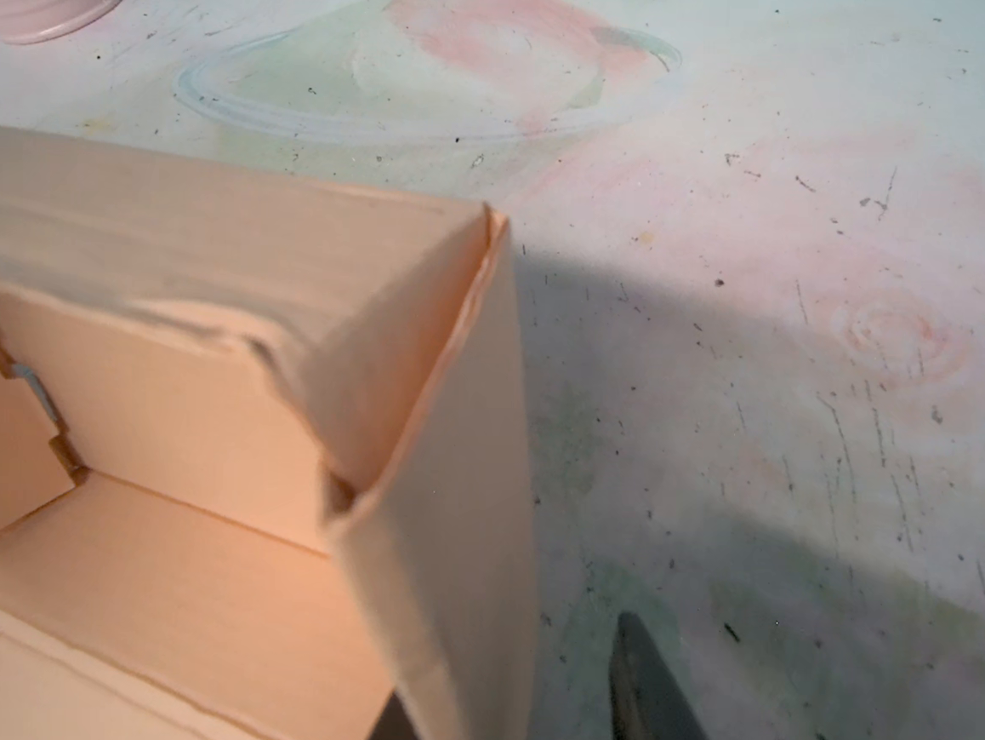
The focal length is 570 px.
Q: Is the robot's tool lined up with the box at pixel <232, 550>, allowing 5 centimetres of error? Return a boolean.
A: False
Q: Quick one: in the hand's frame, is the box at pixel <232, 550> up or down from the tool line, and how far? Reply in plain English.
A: In the gripper's own frame, the vertical correction needed to align with the box at pixel <232, 550> is 4.5 centimetres down.
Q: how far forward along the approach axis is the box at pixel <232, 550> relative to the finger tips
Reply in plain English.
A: The approach-axis offset between the TCP and the box at pixel <232, 550> is 5.7 centimetres.
